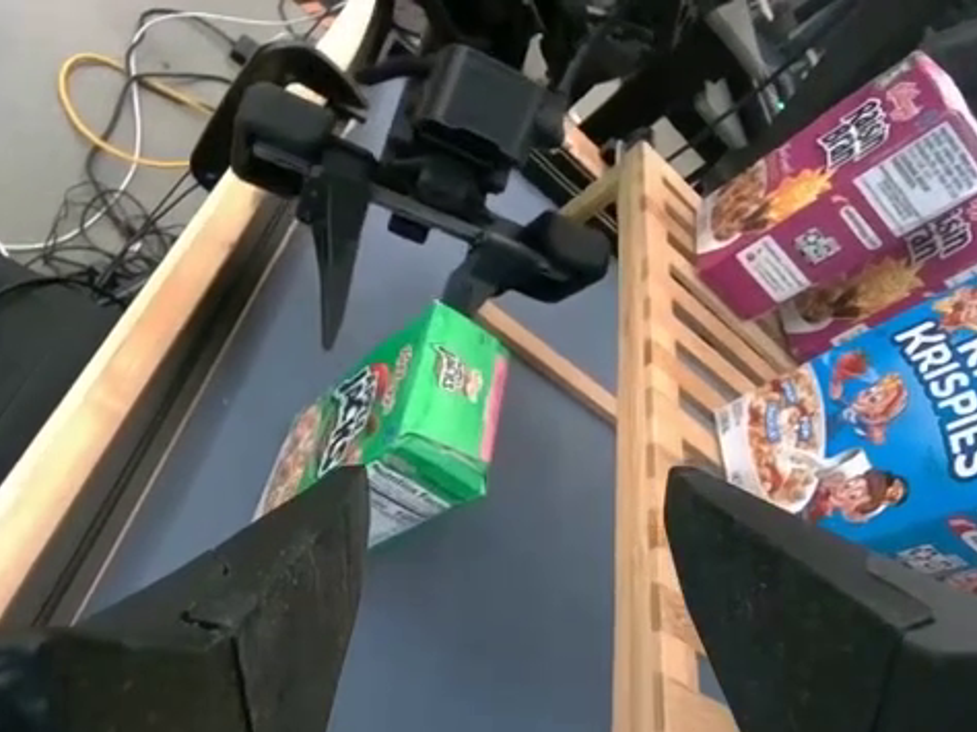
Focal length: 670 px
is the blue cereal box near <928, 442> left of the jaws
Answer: no
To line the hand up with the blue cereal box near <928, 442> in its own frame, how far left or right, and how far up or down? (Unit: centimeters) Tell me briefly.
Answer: Shift 13.2 cm to the right and 3.2 cm down.
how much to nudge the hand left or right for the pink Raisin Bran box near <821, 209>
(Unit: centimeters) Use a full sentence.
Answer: In the left-right direction, the pink Raisin Bran box near <821, 209> is displaced from the claw by 14.8 cm to the right.
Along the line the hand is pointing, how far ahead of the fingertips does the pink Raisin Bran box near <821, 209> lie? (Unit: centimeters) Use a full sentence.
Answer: Looking down the gripper's axis, the fingertips are behind the pink Raisin Bran box near <821, 209> by 20.4 cm.
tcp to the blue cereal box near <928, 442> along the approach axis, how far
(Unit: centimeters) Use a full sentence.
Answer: The forward offset of the blue cereal box near <928, 442> from the gripper's fingertips along the gripper's pointing direction is 8.6 cm.
